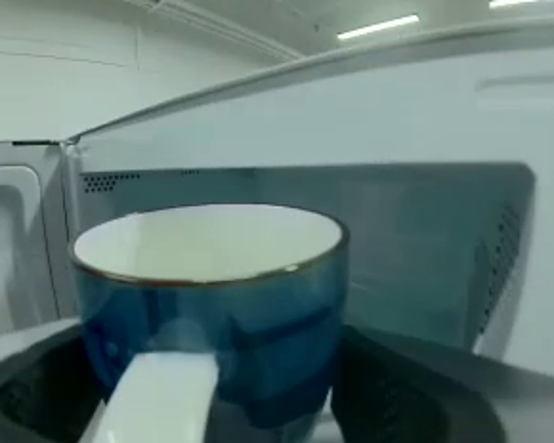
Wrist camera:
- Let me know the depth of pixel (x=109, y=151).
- It's about 7.3 inches away.
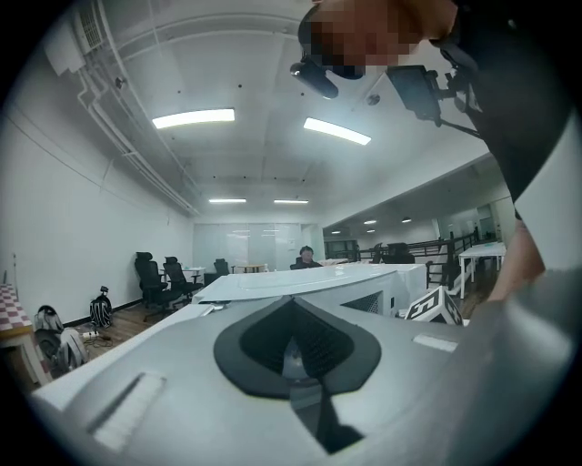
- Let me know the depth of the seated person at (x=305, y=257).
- It's about 89.8 inches away.
